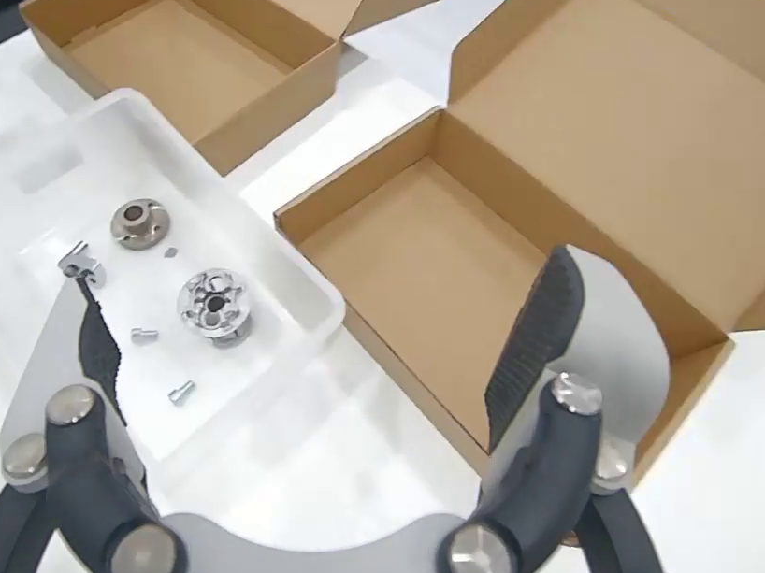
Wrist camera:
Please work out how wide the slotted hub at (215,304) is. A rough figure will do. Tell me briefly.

That'd be about 2 inches.

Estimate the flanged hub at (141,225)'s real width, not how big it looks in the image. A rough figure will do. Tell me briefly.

Just about 2 inches.

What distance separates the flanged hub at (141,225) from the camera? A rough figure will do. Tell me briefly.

Somewhere near 17 inches.

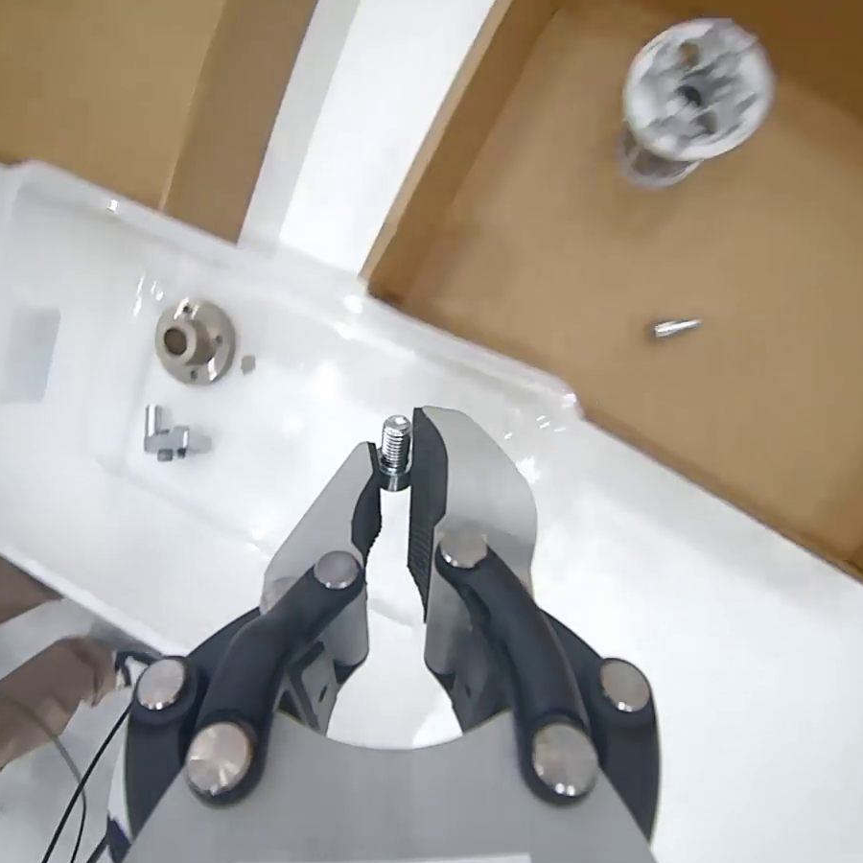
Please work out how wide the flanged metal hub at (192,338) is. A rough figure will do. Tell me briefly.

That'd be about 2 inches.

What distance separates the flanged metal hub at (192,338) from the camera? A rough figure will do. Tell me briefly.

Somewhere near 12 inches.

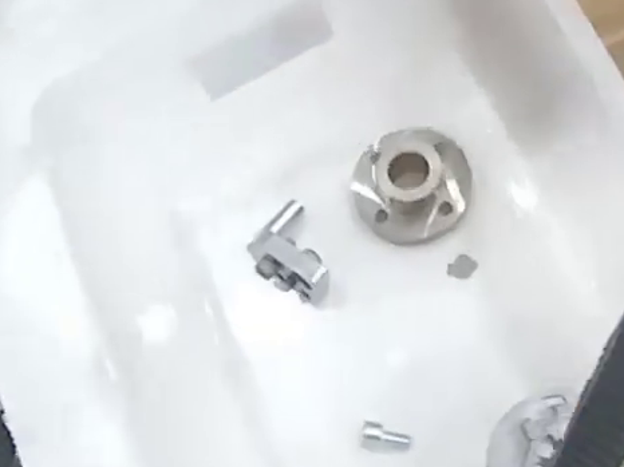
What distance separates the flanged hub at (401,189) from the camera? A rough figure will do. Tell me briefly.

Somewhere near 12 inches.

